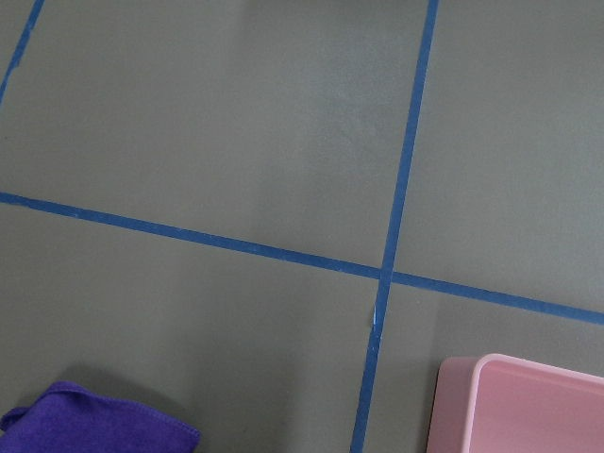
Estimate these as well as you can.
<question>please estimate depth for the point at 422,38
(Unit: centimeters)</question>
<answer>43.6cm.</answer>
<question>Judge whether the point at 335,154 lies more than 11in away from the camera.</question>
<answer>Yes.</answer>
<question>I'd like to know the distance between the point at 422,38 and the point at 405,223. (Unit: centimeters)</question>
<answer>19.1cm.</answer>
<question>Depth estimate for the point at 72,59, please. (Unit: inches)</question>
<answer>17.2in.</answer>
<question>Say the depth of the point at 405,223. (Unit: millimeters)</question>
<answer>395mm.</answer>
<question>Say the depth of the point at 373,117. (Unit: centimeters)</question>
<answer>41.8cm.</answer>
